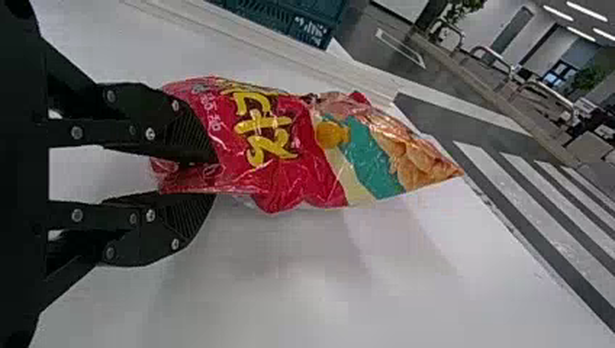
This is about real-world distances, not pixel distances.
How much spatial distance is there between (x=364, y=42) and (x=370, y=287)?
5.098 metres

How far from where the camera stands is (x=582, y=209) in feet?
11.602

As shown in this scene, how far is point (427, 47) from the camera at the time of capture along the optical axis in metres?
7.527

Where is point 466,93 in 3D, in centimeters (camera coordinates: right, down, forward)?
(279.0, -143.8, 568.5)

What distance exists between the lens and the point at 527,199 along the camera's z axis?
2.928 metres

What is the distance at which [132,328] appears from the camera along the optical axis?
6.20 inches

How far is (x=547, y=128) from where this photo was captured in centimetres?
597.8

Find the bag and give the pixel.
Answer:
(290, 145)

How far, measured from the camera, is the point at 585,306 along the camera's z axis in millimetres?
1953

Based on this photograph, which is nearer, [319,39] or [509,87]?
[319,39]

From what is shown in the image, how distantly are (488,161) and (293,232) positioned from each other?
3.486 meters

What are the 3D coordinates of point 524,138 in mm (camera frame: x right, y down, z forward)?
(3413, -552, 5036)

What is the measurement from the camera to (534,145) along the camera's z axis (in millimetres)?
5008

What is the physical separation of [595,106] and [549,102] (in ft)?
5.684

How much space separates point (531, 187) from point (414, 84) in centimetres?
188.5

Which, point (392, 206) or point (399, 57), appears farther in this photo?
point (399, 57)

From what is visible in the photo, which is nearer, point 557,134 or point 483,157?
point 483,157

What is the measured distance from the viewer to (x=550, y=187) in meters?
3.607
